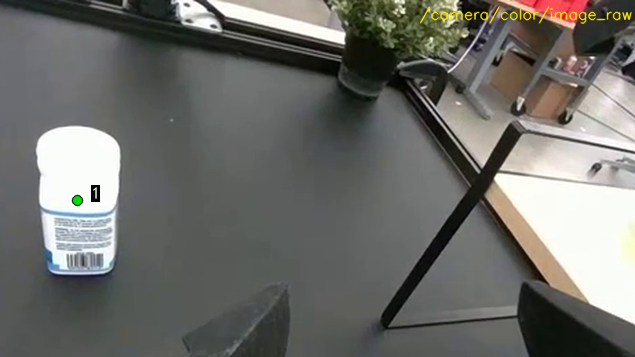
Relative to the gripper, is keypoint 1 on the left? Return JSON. {"value": true}
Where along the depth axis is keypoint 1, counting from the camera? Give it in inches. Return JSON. {"value_in": 10}
